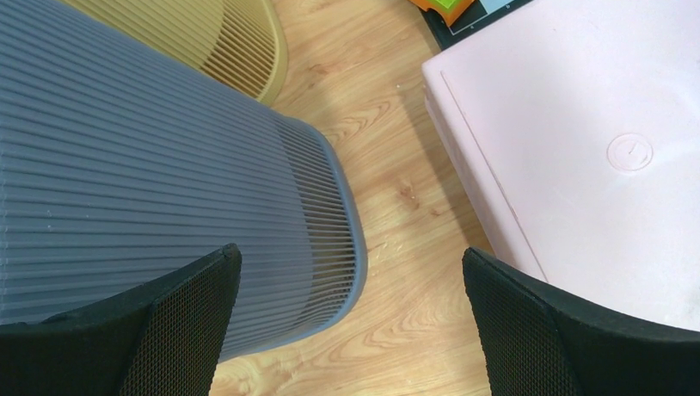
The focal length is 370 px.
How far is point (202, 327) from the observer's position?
0.110 metres

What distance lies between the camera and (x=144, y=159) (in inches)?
6.86

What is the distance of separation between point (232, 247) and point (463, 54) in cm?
23.8

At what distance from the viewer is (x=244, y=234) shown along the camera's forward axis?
0.222m

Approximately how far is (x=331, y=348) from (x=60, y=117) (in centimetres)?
31.6

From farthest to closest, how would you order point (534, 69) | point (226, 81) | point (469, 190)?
1. point (226, 81)
2. point (469, 190)
3. point (534, 69)

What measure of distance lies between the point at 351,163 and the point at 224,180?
195 millimetres

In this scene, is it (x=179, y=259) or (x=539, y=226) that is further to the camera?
(x=539, y=226)

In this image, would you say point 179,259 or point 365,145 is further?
point 365,145

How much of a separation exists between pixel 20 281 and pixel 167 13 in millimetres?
260

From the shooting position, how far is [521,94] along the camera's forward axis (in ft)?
0.884

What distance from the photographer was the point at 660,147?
0.772 feet

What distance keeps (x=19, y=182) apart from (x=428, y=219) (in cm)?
30.7

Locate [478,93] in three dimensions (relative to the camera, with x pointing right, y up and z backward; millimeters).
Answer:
(97, 79, -281)

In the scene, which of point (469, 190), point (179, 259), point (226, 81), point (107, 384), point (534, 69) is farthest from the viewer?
point (226, 81)

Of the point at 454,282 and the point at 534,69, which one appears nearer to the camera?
the point at 534,69

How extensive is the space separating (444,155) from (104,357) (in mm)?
338

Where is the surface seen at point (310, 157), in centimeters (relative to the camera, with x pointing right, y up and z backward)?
(-3.8, 3.7, -34.9)

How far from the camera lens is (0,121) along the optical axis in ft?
0.412

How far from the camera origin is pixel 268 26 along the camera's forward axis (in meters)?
0.427

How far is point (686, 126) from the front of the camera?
23.2 centimetres

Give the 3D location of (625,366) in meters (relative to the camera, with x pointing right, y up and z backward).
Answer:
(0.045, -0.028, -0.059)

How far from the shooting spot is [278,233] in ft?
0.834
